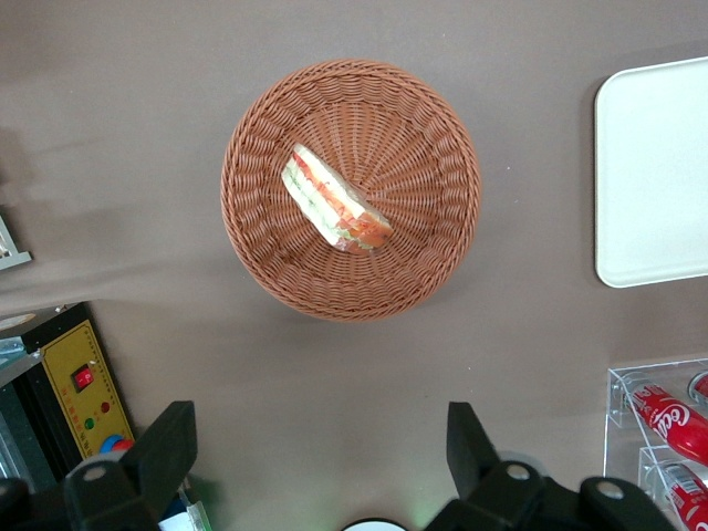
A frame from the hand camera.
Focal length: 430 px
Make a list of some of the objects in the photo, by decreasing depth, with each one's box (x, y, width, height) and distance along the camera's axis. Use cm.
clear plastic organizer: [604, 358, 104, 171], 63.6 cm
white tray: [595, 58, 113, 230], 54.1 cm
brown wicker basket: [221, 60, 260, 261], 50.6 cm
red Coca-Cola bottle: [623, 372, 85, 94], 50.3 cm
black and yellow machine: [0, 303, 134, 187], 49.1 cm
wrapped sandwich: [282, 144, 111, 110], 42.4 cm

